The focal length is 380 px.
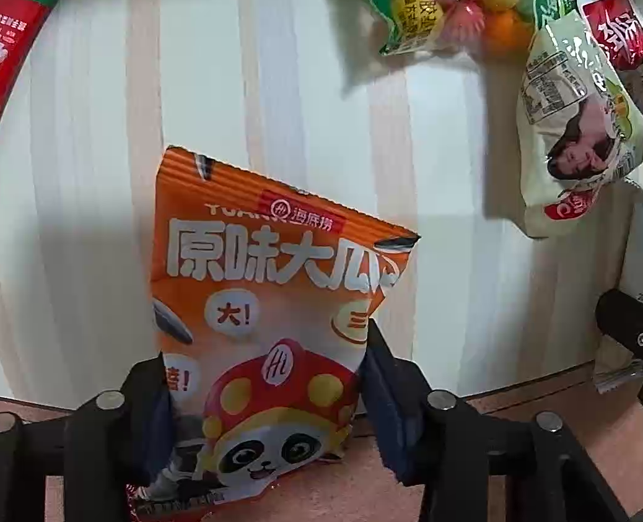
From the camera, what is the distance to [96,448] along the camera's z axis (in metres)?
0.06

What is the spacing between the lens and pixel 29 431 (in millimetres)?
63

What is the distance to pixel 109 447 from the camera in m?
0.06

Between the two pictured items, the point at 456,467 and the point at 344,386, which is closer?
the point at 456,467

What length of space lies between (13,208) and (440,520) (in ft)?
0.77

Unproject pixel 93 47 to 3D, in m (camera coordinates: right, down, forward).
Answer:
(-0.114, -0.108, 0.146)

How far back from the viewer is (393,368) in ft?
0.32

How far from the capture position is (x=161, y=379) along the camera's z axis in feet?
0.29

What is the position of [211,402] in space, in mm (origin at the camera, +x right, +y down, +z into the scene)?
(-27, 37, 90)

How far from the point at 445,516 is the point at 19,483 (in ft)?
0.26

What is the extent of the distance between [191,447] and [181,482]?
0.01 metres

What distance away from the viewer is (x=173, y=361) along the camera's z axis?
8.5 cm

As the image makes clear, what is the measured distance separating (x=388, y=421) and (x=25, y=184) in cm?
20.8

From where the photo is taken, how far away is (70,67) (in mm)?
146

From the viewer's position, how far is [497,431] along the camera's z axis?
0.257 ft

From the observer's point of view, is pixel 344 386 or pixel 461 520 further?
pixel 344 386

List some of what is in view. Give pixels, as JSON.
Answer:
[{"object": "orange sunflower-seed packet", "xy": [271, 301]}, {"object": "pale green packet", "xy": [575, 130]}]
